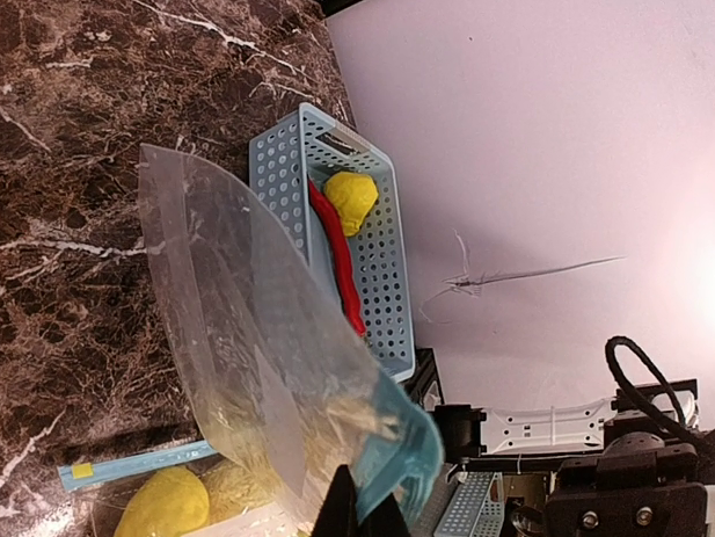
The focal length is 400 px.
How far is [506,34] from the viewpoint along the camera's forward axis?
1.872 feet

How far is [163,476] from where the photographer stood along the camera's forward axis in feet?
0.771

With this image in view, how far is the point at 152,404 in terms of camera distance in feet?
0.894

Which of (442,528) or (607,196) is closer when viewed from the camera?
(607,196)

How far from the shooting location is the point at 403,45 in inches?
25.86

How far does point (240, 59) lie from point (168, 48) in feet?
0.361

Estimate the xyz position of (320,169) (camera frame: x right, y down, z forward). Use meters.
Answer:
(-0.049, -0.131, 0.517)

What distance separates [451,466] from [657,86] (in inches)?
33.65

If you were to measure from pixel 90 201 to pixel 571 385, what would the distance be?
79.9 cm

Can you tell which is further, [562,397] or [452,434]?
[562,397]

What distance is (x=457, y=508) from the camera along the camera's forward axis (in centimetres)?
72.8

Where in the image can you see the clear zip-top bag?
(245, 325)

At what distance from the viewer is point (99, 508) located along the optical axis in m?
0.208

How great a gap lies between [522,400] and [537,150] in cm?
48.3

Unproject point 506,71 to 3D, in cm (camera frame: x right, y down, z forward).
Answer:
(25.6, -33.6, 59.0)

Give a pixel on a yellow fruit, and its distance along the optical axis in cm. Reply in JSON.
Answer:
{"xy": [351, 197], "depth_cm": 49.8}

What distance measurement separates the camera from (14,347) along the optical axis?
18.6 cm

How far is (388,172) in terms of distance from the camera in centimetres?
54.0

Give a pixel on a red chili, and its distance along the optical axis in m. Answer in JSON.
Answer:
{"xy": [337, 267], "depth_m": 0.512}

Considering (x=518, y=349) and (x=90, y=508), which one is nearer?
(x=90, y=508)
